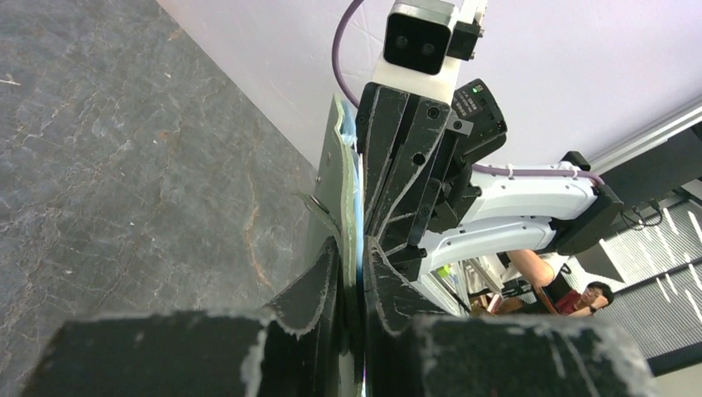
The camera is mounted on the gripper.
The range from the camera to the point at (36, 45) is 36cm.
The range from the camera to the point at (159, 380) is 3cm.
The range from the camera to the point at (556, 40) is 62cm.
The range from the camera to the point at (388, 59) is 25cm.
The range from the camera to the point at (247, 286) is 41cm.
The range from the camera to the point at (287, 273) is 48cm.
